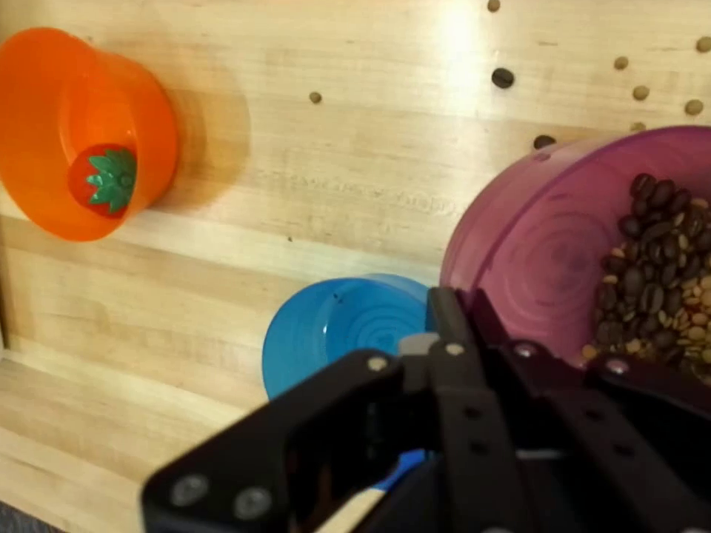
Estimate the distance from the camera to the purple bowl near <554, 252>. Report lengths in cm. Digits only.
20.0

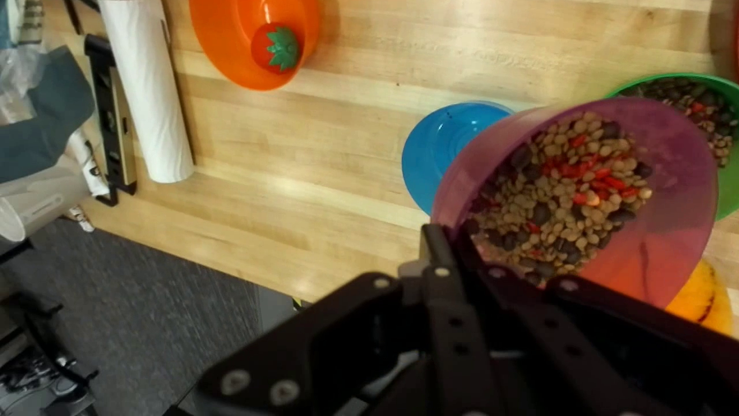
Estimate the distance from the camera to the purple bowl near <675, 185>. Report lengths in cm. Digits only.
18.5

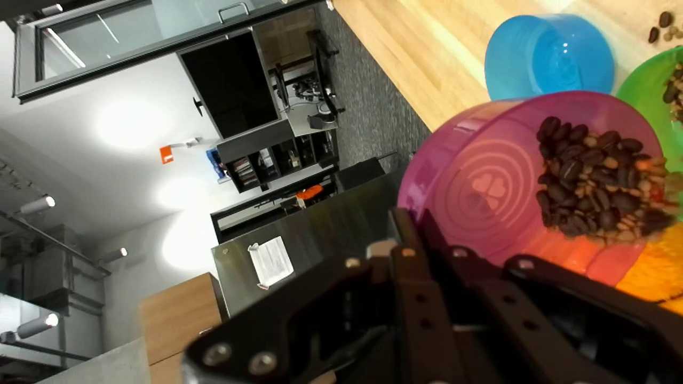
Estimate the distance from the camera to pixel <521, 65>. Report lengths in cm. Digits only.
39.4

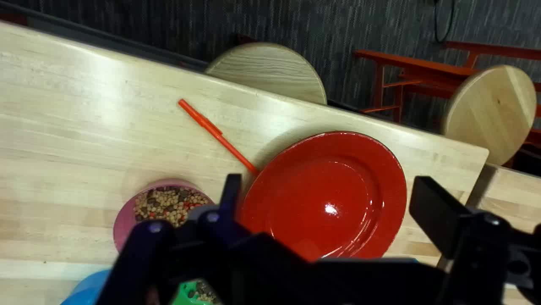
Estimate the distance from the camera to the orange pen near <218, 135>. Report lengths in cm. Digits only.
37.8

